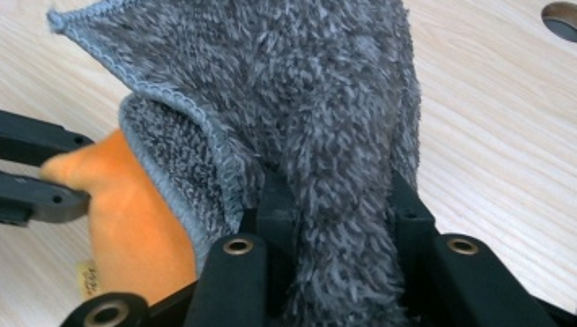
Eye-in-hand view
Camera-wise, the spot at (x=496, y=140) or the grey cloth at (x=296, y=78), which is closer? the grey cloth at (x=296, y=78)
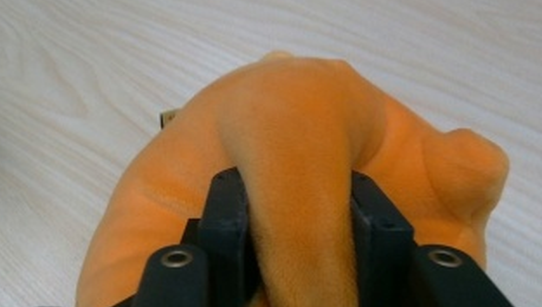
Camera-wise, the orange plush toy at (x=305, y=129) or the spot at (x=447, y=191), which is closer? the orange plush toy at (x=305, y=129)
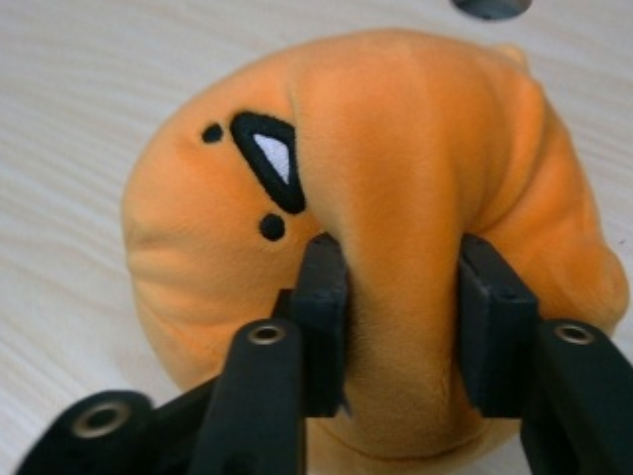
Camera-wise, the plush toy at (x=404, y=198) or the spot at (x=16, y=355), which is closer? the plush toy at (x=404, y=198)
